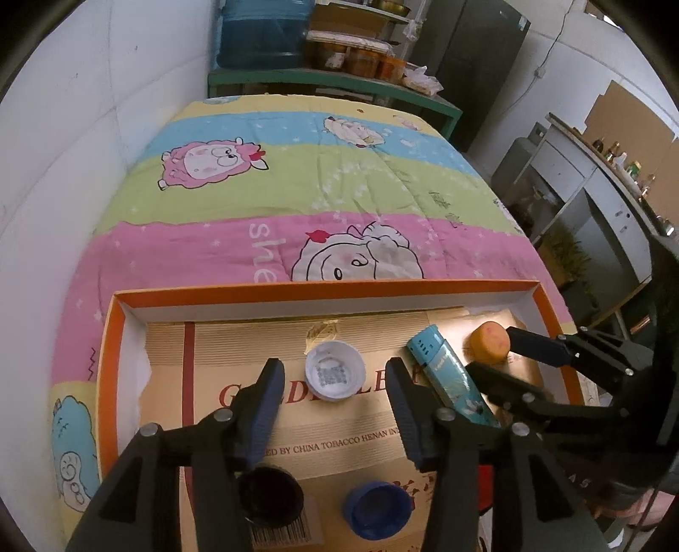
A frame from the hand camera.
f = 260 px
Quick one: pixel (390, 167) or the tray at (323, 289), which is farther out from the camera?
pixel (390, 167)
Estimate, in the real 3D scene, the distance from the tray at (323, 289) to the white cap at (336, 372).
~4.2 cm
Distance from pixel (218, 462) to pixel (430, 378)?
~11.7 cm
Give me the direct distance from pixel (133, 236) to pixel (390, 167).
~26.9 cm
